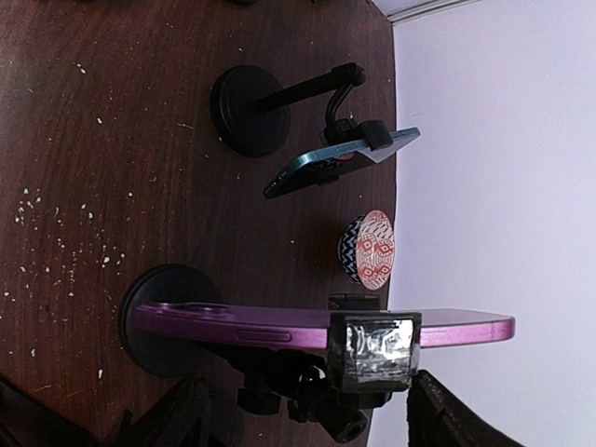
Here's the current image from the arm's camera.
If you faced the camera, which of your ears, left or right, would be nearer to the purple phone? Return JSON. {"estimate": "right"}
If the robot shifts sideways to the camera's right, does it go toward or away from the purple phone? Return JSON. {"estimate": "away from"}
